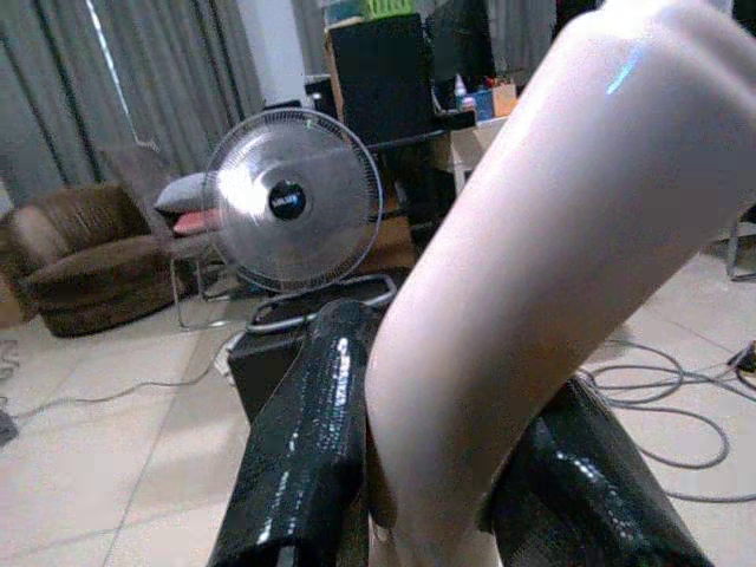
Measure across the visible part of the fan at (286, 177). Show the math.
True size: about 42.3 cm
Edge pixels: (269, 111), (316, 290)
Size in pixels = sqrt((316 - 269)^2 + (290 - 111)^2) = 185 px
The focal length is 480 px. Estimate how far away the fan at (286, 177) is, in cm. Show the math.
Depth = focal length * true size / size in pixels = 480 * 42.3 / 185 = 109.8 cm
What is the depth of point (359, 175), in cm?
109.0
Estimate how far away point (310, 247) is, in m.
1.099
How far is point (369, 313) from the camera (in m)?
0.089
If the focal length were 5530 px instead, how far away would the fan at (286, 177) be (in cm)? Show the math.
Depth = focal length * true size / size in pixels = 5530 * 42.3 / 185 = 1264.4 cm
